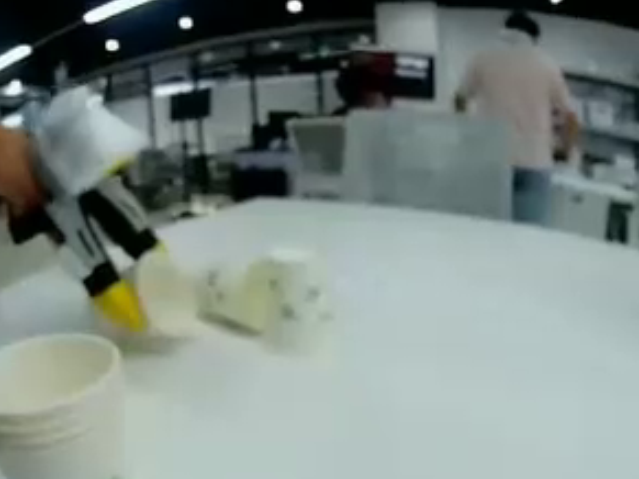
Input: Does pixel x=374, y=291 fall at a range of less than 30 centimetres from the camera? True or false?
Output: false
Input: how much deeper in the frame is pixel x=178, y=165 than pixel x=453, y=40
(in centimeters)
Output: 89 centimetres
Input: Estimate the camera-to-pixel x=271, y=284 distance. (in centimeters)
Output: 40 centimetres
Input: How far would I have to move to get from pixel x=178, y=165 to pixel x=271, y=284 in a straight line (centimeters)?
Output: 580 centimetres
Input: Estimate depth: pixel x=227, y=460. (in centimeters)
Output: 26 centimetres
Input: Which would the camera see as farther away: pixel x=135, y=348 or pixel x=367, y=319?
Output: pixel x=367, y=319
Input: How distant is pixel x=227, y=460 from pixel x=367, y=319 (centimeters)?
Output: 25 centimetres
